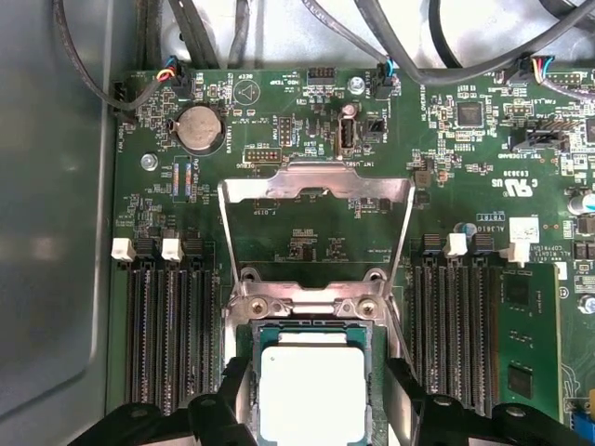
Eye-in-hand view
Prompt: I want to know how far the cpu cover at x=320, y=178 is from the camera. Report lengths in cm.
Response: approx. 16.4 cm

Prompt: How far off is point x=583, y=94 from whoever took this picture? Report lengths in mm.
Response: approx. 152 mm

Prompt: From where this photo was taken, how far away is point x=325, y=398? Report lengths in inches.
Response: approx. 5.9 in

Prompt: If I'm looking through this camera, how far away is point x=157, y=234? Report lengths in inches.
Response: approx. 6.5 in

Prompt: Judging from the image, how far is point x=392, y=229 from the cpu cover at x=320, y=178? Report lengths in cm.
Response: approx. 3.9 cm

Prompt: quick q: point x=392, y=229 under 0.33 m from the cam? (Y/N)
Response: Y

